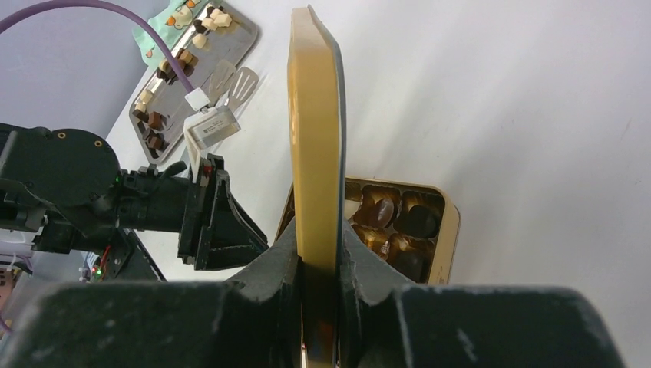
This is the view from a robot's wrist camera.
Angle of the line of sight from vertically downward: 37°
